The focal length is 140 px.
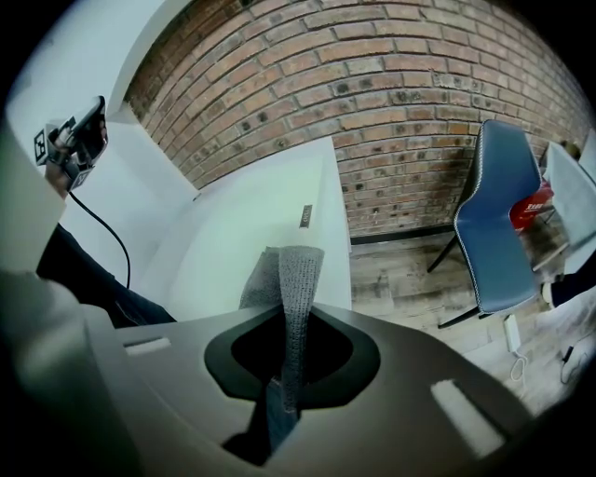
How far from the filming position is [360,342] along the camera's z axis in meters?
0.05

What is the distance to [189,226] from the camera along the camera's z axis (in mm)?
462

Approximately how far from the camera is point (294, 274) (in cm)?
9.7

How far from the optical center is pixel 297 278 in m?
0.10

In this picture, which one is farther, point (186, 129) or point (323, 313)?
point (186, 129)

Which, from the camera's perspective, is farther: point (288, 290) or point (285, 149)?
point (285, 149)

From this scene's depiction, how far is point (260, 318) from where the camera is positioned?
2.95 inches

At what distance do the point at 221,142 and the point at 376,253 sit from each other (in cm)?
111.2

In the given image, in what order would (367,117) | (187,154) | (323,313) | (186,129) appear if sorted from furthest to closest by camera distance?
(187,154), (186,129), (367,117), (323,313)

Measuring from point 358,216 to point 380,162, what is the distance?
0.34 metres

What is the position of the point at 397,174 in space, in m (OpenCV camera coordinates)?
(0.441, -0.267, 0.524)

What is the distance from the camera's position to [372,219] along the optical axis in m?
0.78

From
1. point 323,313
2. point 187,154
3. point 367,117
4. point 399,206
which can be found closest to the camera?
point 323,313

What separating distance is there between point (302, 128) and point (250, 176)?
26.5 centimetres

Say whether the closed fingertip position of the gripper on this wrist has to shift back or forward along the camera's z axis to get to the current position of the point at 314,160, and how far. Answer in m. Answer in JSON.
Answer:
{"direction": "forward", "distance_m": 0.269}

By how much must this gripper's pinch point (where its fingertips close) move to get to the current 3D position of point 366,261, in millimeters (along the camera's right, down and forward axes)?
(480, 135, 804)

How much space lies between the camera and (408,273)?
0.75m

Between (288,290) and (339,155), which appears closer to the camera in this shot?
(288,290)

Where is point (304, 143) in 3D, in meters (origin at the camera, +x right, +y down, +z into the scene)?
(0.025, -0.349, 0.486)

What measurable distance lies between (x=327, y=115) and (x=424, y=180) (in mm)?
531

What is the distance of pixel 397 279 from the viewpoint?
0.77 metres

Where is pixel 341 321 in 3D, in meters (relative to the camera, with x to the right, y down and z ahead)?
(0.024, 0.050, 0.070)

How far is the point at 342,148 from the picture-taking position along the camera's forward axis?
1.587ft

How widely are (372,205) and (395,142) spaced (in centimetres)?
34.4

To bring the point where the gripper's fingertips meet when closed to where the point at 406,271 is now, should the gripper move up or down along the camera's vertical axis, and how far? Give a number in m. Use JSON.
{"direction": "down", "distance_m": 0.188}

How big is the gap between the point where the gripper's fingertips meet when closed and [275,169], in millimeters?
436

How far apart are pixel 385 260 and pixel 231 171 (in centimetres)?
106.9
